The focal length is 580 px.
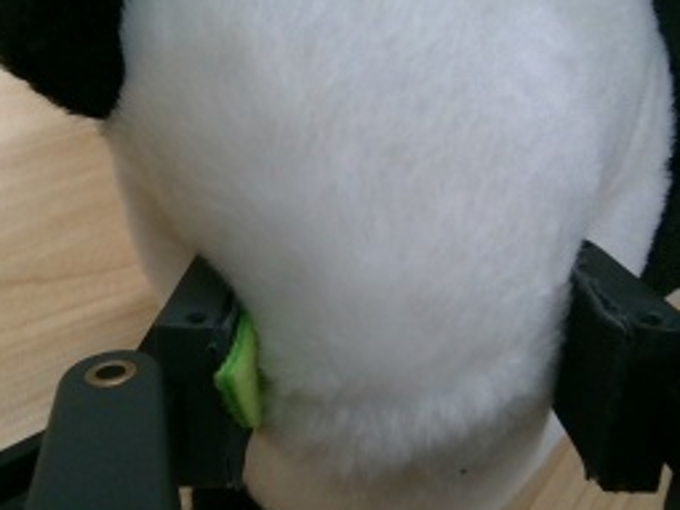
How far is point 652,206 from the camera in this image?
4.33 inches

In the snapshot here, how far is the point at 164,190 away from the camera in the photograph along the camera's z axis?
85 mm

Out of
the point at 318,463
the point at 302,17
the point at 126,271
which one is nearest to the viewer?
the point at 302,17

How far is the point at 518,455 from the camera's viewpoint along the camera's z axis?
0.093 metres

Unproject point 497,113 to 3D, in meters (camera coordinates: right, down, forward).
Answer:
(0.020, -0.018, 0.074)

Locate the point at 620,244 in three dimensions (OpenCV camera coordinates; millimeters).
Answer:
(52, -2, 108)

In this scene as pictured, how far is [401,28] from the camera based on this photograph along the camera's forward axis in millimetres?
70

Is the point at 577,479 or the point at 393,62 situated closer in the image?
the point at 393,62

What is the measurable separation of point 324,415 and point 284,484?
0.65 inches

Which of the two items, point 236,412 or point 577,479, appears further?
point 577,479

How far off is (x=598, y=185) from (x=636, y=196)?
2.1 centimetres

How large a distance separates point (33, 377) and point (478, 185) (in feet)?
0.435

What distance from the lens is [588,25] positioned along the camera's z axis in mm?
92

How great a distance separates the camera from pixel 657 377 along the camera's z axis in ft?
0.240

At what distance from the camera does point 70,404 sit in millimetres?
64

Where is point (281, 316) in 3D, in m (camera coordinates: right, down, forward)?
(-0.008, 0.009, 0.083)

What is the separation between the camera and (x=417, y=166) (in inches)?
2.89

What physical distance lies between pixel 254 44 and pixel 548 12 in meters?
0.047

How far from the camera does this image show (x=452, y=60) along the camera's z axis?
7.2 cm

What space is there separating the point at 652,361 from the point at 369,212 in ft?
0.132

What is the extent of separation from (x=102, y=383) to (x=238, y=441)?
2.3 centimetres

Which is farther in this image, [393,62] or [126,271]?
[126,271]

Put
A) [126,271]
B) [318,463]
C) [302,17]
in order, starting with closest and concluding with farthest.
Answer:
1. [302,17]
2. [318,463]
3. [126,271]
